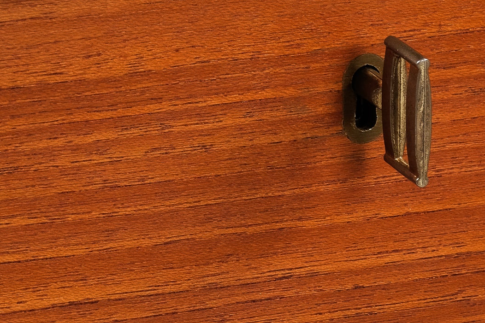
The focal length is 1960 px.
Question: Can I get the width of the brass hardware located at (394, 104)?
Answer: 18 millimetres

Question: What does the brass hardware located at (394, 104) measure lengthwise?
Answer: 30 millimetres

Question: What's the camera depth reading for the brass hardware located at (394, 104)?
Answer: 391 millimetres

